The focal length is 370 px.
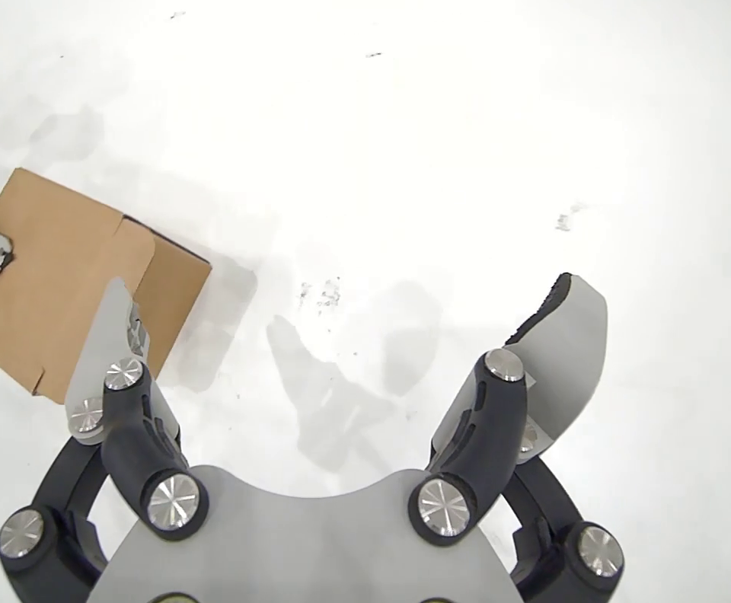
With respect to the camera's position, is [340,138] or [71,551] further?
[340,138]

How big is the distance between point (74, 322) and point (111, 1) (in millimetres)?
317

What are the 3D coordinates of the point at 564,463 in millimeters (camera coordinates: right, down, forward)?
(93, 77, 189)

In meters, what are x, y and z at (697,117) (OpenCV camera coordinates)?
(0.196, -0.106, 0.207)

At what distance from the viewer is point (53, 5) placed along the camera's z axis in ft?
0.900

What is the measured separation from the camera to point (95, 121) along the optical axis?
0.249 m

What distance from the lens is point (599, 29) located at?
22.1 centimetres

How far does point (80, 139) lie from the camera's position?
0.813 ft

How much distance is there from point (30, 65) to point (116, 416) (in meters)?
0.394

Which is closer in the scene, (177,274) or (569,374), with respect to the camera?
(569,374)

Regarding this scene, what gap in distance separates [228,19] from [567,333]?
1.061 ft

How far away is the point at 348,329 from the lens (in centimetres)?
20.9

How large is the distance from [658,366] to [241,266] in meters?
0.231

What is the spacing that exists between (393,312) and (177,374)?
132 mm

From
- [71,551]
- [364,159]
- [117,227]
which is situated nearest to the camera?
[71,551]

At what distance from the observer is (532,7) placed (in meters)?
0.228

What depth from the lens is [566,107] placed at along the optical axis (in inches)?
8.51

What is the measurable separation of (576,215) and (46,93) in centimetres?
41.4

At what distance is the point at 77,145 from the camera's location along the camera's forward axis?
24.7cm

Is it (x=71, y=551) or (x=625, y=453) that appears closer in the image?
(x=71, y=551)

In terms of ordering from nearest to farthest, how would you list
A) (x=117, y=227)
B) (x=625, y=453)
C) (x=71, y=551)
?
(x=71, y=551) → (x=117, y=227) → (x=625, y=453)

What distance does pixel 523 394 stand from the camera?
7.8 centimetres

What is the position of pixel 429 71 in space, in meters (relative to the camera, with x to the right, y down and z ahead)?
(0.041, -0.152, 0.229)
